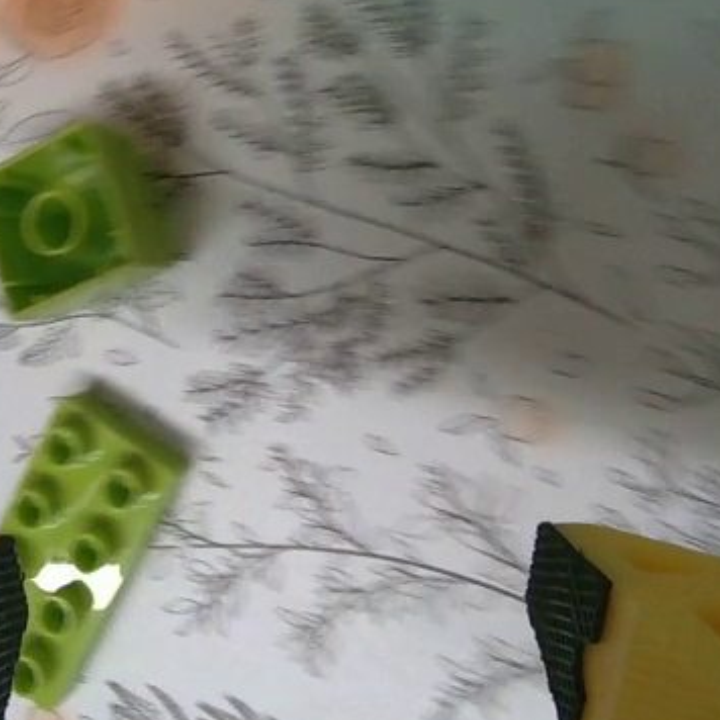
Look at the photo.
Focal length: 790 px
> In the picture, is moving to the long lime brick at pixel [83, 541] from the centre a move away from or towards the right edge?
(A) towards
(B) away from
(B) away from
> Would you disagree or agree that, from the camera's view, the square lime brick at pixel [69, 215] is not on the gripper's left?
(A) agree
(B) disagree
(B) disagree
